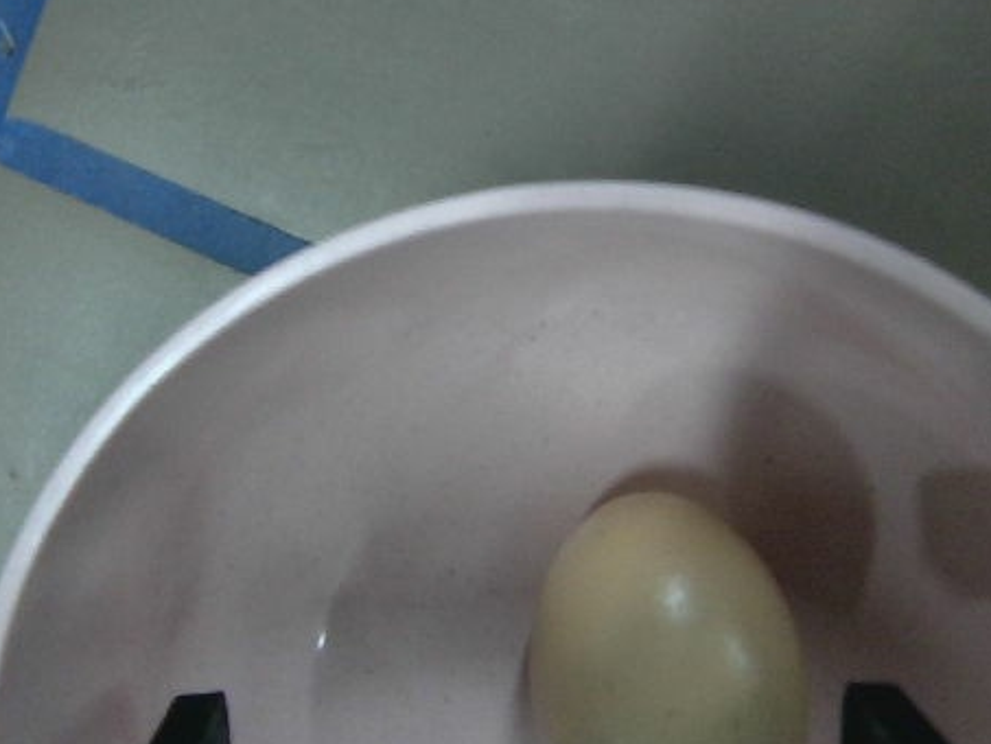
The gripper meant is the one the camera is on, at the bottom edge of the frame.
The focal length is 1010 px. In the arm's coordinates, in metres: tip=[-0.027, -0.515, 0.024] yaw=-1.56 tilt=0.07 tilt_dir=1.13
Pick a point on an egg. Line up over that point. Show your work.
Egg: pixel (666, 661)
Going straight down, the gripper lands at: (528, 716)
Offset right in the image ≈ 0.019 m
Offset up in the image ≈ 0.015 m
Image right, in the arm's axes = (cos(yaw), sin(yaw)) = (cos(-1.56), sin(-1.56)) = (0.011, -1.000)
Image up, in the arm's axes = (-sin(yaw), cos(yaw)) = (1.000, 0.011)
Move = offset right × image right + offset up × image up = 0.019 × (0.011, -1.000) + 0.015 × (1.000, 0.011) = (0.015, -0.019) m
Target = tip + move = (-0.027, -0.515) + (0.015, -0.019) = (-0.012, -0.534) m
Distance to move = √(0.015² + (-0.019)²) = 0.024 m
Already lined up (within 0.02 m)? 0.024 ≥ 0.02, so no
